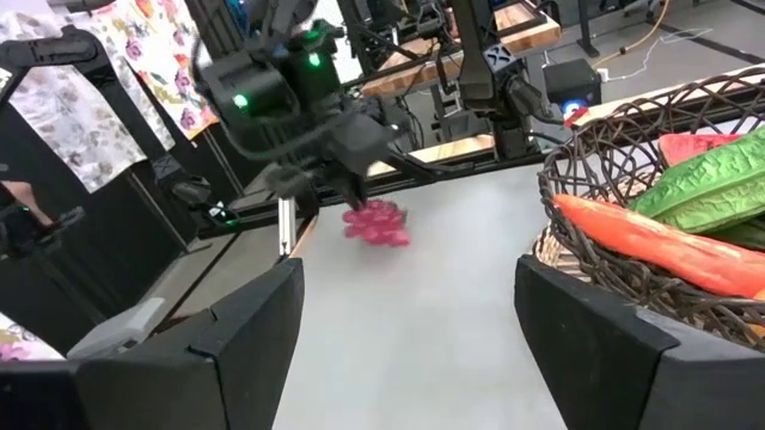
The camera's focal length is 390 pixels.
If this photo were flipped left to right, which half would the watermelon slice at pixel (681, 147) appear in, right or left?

Left

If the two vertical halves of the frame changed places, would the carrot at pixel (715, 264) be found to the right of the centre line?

No

